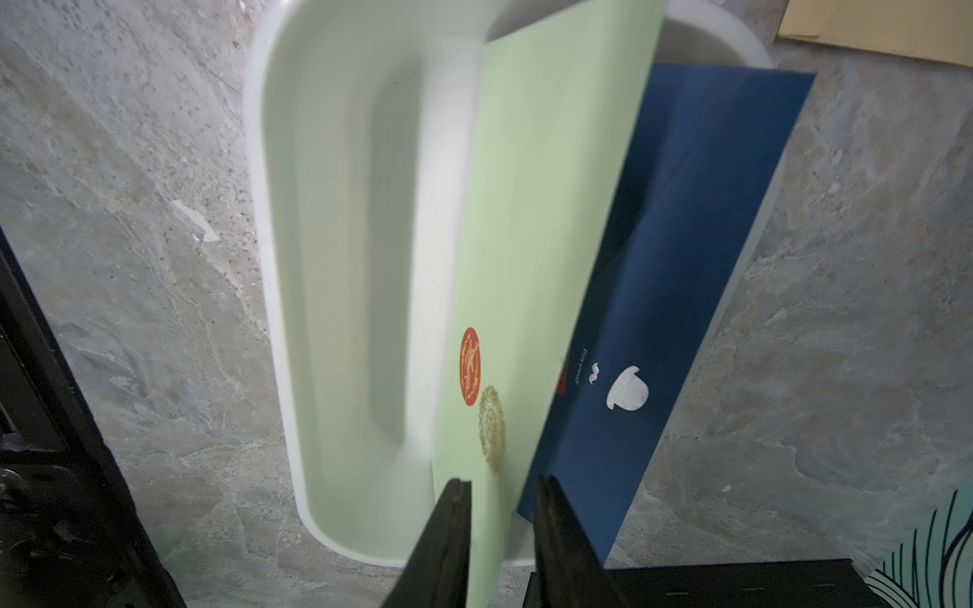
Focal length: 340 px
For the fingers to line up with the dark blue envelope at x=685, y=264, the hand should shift 6.4 cm to the right.
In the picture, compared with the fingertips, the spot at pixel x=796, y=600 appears lower.
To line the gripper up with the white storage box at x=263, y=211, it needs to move 7.0 cm to the left.
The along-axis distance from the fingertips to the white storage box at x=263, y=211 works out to 3.8 cm.
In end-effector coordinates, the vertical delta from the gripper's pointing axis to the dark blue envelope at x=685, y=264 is 4.6 cm up.
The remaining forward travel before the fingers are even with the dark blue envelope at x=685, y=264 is 4.8 cm.
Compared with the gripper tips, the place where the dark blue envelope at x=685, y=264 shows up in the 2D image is higher.
